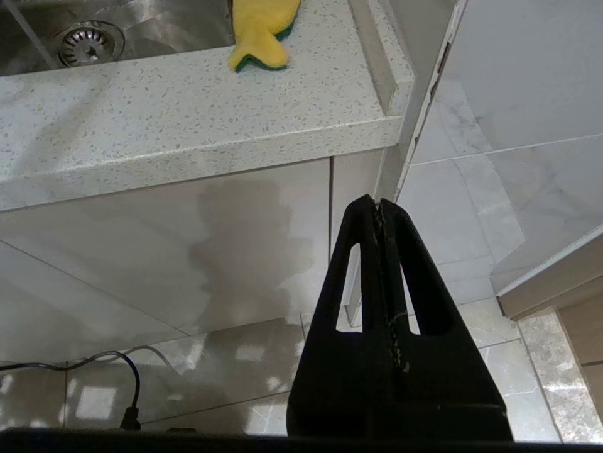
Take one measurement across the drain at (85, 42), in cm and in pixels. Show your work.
Real span ≈ 9.8 cm
Endpoints: (58, 47), (123, 37)
Span in the image = √((123 − 58)² + (47 − 37)²) = 66 px
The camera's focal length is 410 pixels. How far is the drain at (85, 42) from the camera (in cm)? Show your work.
Depth = focal length × real span / span in the image = 410 × 9.8 / 66 = 60.9 cm
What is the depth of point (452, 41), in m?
0.22
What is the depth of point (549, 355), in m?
0.98
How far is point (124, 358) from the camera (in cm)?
100.6
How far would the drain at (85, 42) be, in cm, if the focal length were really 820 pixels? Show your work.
Depth = focal length × real span / span in the image = 820 × 9.8 / 66 = 121.8 cm
